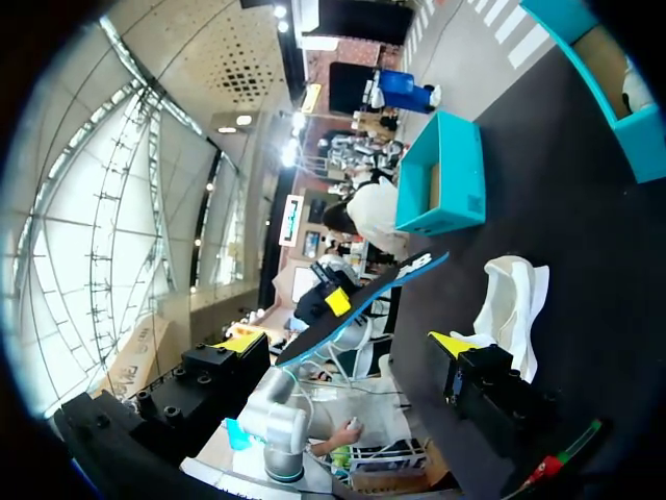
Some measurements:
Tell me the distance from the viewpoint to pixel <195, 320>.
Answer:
Looks like 4.672 metres.
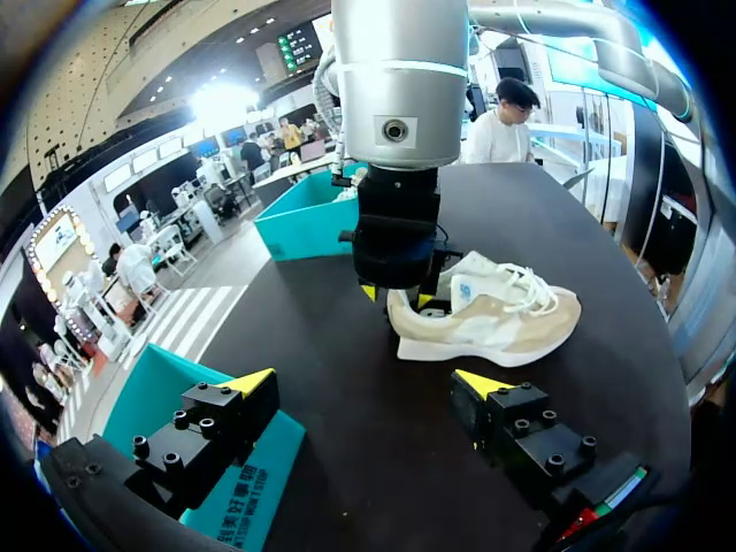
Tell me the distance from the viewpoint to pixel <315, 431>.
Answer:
Looks like 0.281 metres.
